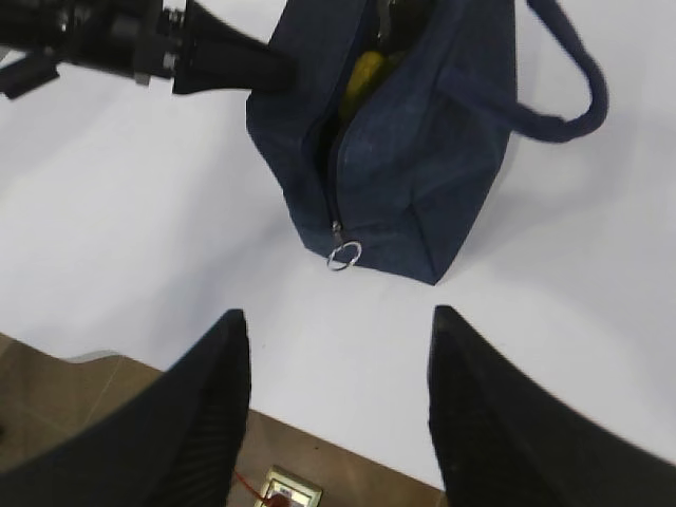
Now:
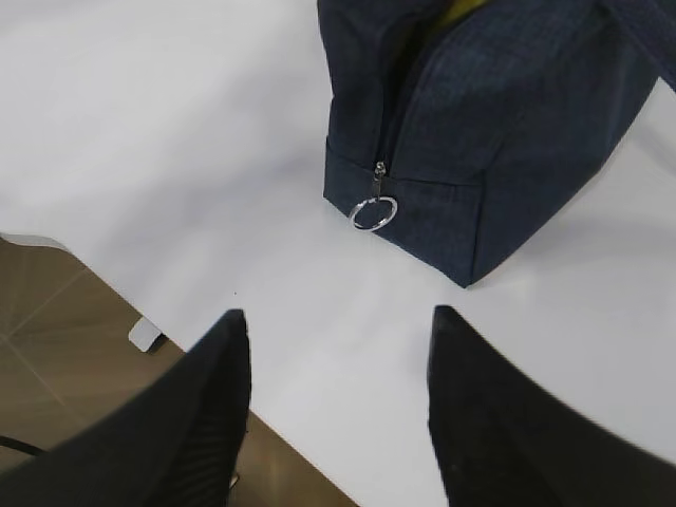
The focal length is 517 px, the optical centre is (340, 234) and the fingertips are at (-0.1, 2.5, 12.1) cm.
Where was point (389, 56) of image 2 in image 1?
[311, 154]
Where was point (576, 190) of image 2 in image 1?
[487, 190]
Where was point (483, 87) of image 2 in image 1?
[380, 162]
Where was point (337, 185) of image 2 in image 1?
[311, 242]
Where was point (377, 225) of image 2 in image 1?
[351, 263]
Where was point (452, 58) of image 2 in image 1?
[353, 151]
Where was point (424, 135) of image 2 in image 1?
[355, 200]
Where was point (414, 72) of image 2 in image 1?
[332, 163]
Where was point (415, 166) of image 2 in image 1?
[359, 219]
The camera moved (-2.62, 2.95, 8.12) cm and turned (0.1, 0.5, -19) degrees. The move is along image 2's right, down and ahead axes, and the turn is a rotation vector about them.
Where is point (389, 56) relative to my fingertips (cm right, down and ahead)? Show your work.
In image 1: (311, 154)
Lens distortion: small
Without the rotation = (311, 154) rotated by (-0.1, -0.5, 19) degrees = (334, 149)
Disparity in y = 149 - 56 = 93 px
Pixels from centre = 149 - 234 = -85 px
Depth = (focal length * move down - pixels from centre * move ahead) / disparity = (517 * 2.95 - (-85) * 8.12) / 93 = (1525.15 - (-690.2)) / 93 = 2215.35 / 93 = 23.8 cm
Right of the camera = (x - centre x) * depth / focal length = (389 - 340) * 23.8 / 517 = 2.3 cm
Down from the camera = (y - centre y) * depth / focal length = (56 - 234) * 23.8 / 517 = -8.2 cm
Offset = (right, down, depth) - fingertips = (2.3, -8.2, 23.8) - (-0.1, 2.5, 12.1) = (2.4, -10.7, 11.7) cm
Is that point where the fingertips would close? no
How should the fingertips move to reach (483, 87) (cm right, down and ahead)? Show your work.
In image 1: (380, 162)
Lens distortion: small
Without the rotation = (380, 162) rotated by (-0.1, -0.5, 19) degrees = (397, 179)
Disparity in y = 179 - 87 = 92 px
Pixels from centre = 179 - 234 = -55 px
Depth = (focal length * move down - pixels from centre * move ahead) / disparity = (517 * 2.95 - (-55) * 8.12) / 92 = (1525.15 - (-446.6)) / 92 = 1971.75 / 92 = 21.4 cm
Right of the camera = (x - centre x) * depth / focal length = (483 - 340) * 21.4 / 517 = 5.9 cm
Down from the camera = (y - centre y) * depth / focal length = (87 - 234) * 21.4 / 517 = -6.1 cm
Offset = (right, down, depth) - fingertips = (5.9, -6.1, 21.4) - (-0.1, 2.5, 12.1) = (6.0, -8.6, 9.3) cm
Is that point where the fingertips would close? no
